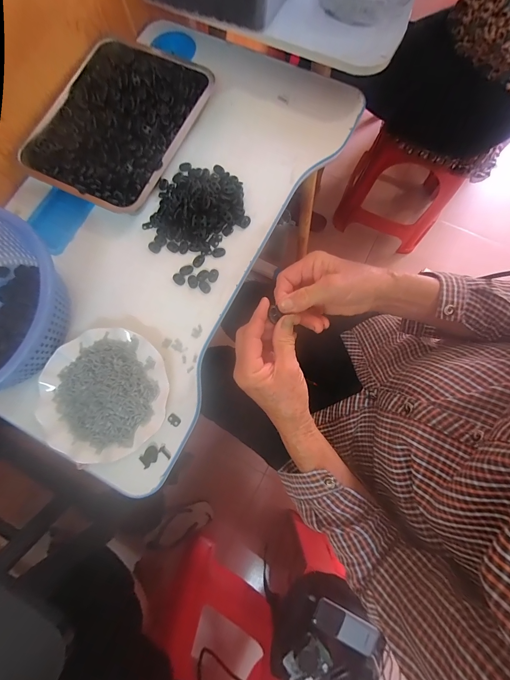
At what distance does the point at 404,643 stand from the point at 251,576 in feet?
2.697

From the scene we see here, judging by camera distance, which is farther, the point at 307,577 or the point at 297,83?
the point at 307,577

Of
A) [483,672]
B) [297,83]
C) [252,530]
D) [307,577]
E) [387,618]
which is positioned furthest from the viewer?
[252,530]

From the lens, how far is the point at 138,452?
411 millimetres

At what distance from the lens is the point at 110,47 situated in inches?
19.21

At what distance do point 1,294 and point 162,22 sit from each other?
612 mm

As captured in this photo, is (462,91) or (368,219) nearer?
(462,91)

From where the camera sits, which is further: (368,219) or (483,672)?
(368,219)

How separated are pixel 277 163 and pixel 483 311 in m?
0.395

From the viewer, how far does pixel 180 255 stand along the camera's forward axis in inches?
18.31

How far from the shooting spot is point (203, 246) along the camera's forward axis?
1.519ft

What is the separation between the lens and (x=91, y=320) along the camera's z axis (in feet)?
1.480

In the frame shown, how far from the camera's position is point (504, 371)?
300 millimetres

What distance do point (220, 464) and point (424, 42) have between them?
4.261 ft

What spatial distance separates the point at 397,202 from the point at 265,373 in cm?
129.5

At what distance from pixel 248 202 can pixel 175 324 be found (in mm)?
242

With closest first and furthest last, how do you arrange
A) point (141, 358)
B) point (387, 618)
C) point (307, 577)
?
point (387, 618)
point (141, 358)
point (307, 577)

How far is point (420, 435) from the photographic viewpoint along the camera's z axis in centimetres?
30.0

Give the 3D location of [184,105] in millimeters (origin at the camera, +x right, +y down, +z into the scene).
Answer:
(-125, -417, 487)

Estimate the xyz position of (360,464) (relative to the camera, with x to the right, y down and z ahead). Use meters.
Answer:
(0.146, 0.171, 0.404)

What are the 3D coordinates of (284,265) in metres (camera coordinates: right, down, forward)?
(0.121, -0.313, 1.180)

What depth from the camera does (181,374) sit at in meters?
0.433

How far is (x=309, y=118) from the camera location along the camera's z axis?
1.670 ft
